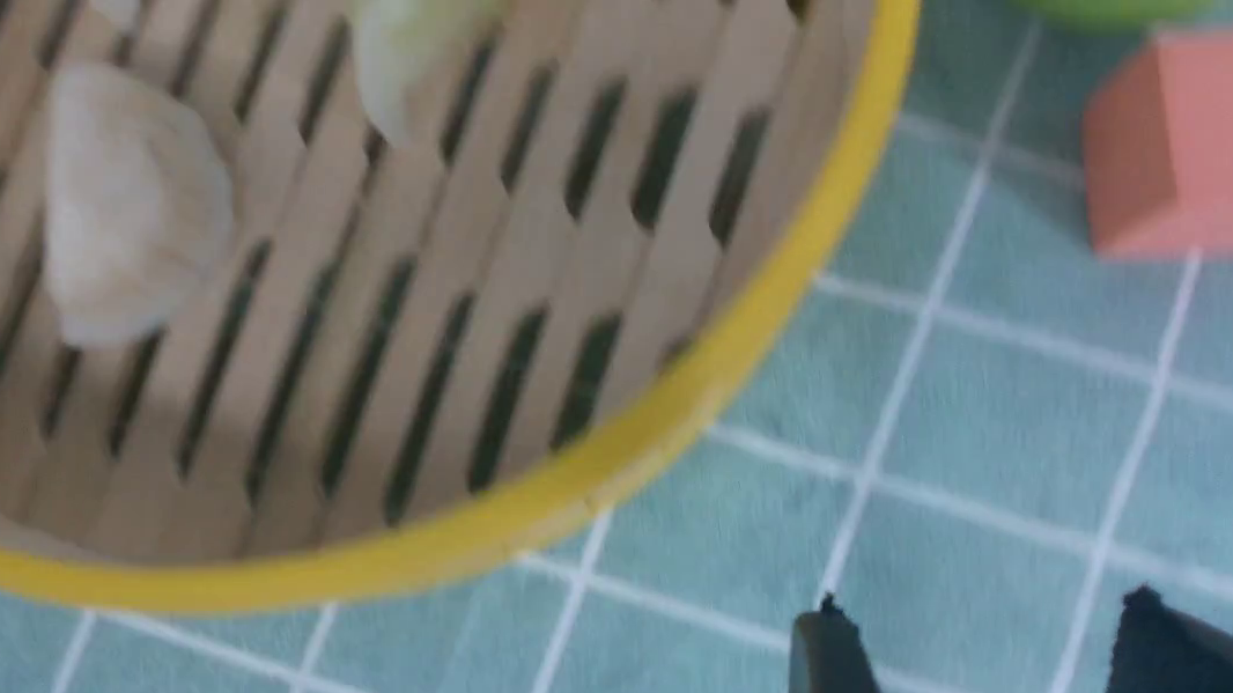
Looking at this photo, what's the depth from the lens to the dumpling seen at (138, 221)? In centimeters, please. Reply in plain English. The dumpling seen at (138, 221) sits 19.6 centimeters from the camera.
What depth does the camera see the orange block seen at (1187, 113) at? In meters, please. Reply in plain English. The orange block seen at (1187, 113) appears at a camera distance of 0.182 meters.
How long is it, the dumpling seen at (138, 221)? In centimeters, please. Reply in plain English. End to end, the dumpling seen at (138, 221) spans about 5.0 centimeters.
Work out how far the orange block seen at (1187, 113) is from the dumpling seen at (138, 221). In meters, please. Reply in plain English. The direct distance between the orange block seen at (1187, 113) and the dumpling seen at (138, 221) works out to 0.188 meters.
